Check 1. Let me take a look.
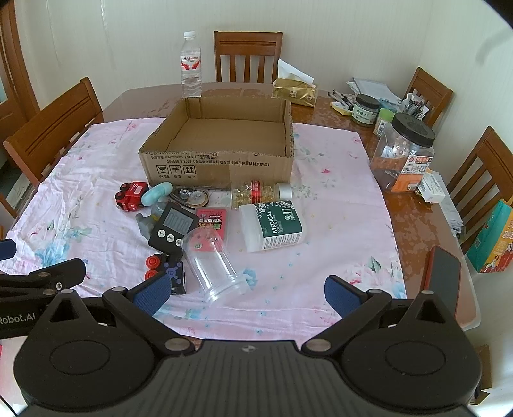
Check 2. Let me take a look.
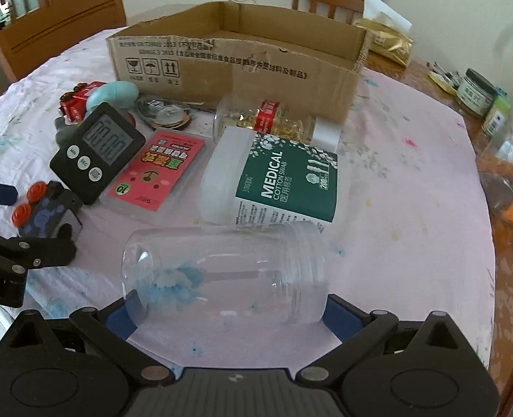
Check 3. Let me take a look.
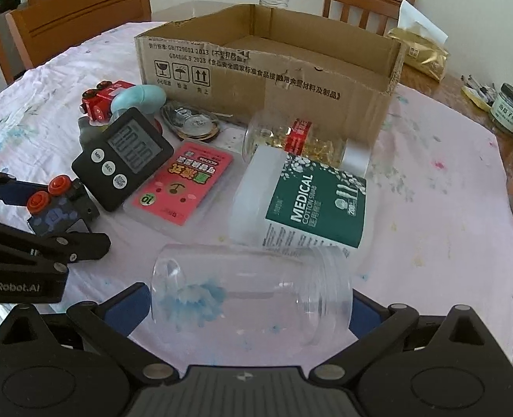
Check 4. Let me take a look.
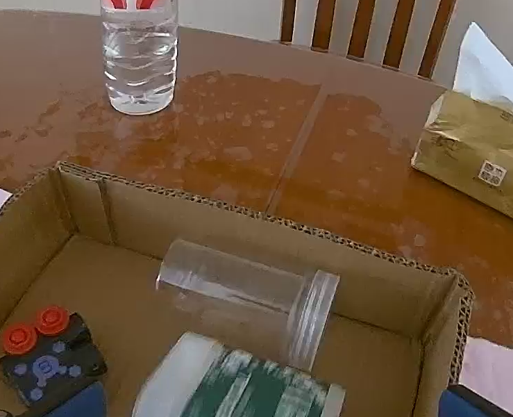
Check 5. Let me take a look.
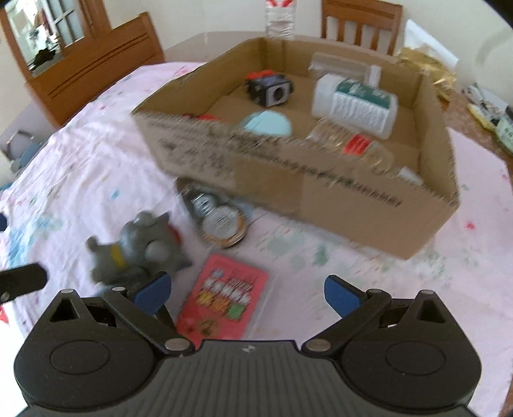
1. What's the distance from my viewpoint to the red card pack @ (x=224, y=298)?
approximately 0.152 meters
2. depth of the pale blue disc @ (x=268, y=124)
approximately 0.200 meters
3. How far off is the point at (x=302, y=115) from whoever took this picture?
approximately 0.236 meters
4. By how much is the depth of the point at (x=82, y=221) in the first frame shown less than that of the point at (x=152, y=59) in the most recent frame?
0.125 meters
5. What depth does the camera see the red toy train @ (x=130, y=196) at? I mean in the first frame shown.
approximately 0.358 meters
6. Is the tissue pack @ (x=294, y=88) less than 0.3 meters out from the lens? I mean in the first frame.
no
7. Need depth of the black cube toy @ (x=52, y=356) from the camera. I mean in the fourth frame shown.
approximately 0.233 meters
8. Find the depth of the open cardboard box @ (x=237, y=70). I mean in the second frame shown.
approximately 0.203 meters
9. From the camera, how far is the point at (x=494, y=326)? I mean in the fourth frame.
approximately 0.311 meters
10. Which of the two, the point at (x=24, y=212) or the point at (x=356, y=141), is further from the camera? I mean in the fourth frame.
the point at (x=356, y=141)
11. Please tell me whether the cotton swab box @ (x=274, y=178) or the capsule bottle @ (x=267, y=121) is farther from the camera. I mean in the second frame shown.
the capsule bottle
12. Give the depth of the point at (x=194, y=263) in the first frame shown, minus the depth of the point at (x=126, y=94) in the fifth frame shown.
-0.050 meters
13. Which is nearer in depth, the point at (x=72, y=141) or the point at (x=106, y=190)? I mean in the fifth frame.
the point at (x=106, y=190)
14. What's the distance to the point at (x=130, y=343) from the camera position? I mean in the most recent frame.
approximately 0.052 meters
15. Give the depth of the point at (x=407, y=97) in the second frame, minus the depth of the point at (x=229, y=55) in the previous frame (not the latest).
-0.192 meters
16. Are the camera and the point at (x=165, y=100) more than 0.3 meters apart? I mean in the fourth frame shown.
yes
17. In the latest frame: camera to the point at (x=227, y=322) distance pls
approximately 0.143 meters
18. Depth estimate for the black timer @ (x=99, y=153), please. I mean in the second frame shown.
approximately 0.174 meters
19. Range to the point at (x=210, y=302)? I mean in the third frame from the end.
approximately 0.112 meters
